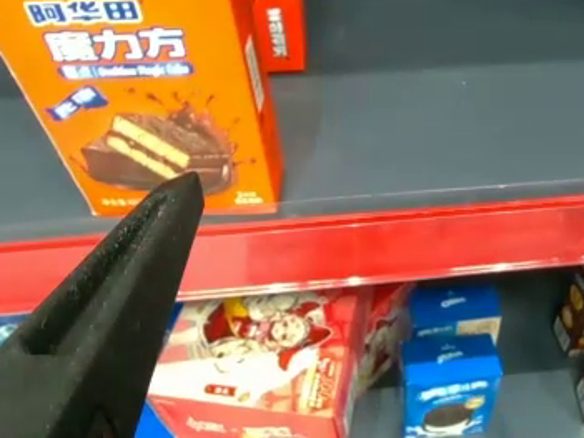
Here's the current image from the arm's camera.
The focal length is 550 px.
Tell me which of the orange box @ x=112, y=64 and pixel x=526, y=238 sits nearer to the lens.
a) the orange box @ x=112, y=64 b) pixel x=526, y=238
Answer: a)
Compute the depth of pixel x=509, y=125 in camera coordinates.
a) 31 centimeters b) 10 centimeters c) 17 centimeters d) 57 centimeters
Answer: a)
If you measured from the camera, how much farther would pixel x=346, y=39 be than pixel x=95, y=180?
a) 3 centimeters b) 25 centimeters c) 7 centimeters d) 13 centimeters
Answer: d)
Looking at this photo, what's the depth of pixel x=59, y=432?
a) 13 centimeters b) 7 centimeters
Answer: b)
Which is at a greater distance from the camera, pixel x=250, y=65 or pixel x=255, y=398?
a) pixel x=250, y=65 b) pixel x=255, y=398
Answer: b)
Checking: how far is the orange box @ x=112, y=64 from pixel x=509, y=125?
a) 5 centimeters b) 48 centimeters c) 10 centimeters d) 22 centimeters
Answer: d)
Pixel x=59, y=432 is how far from pixel x=255, y=398?
a) 67 centimeters b) 31 centimeters
Answer: b)
